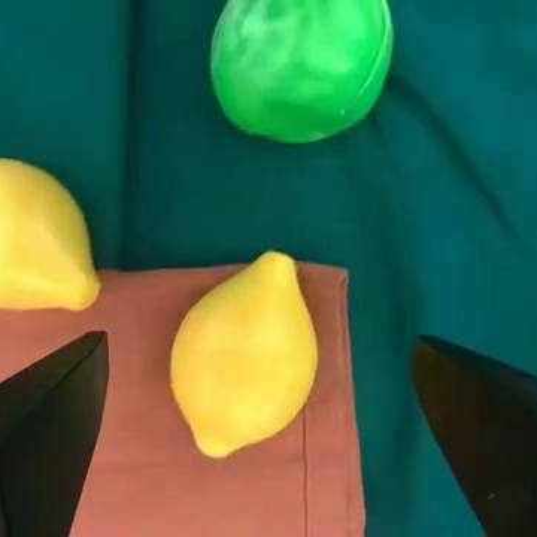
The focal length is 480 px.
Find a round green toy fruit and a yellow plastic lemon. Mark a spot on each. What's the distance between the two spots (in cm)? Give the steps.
Round green toy fruit: pixel (303, 63), depth ≈ 12.2 cm
Yellow plastic lemon: pixel (243, 355), depth ≈ 13.4 cm
Gap in the image plane ≈ 7.7 cm
Depth gap = 13.4 − 12.2 = 1.2 cm
Distance = √(gap in the image plane² + depth gap²) = √(7.7² + 1.2²) = 7.8 cm
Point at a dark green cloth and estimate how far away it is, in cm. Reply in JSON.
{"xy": [482, 209], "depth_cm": 15.7}
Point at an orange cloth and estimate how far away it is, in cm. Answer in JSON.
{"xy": [127, 433], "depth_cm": 16.5}
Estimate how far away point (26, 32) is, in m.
0.16
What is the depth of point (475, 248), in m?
0.16
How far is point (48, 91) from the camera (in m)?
0.16
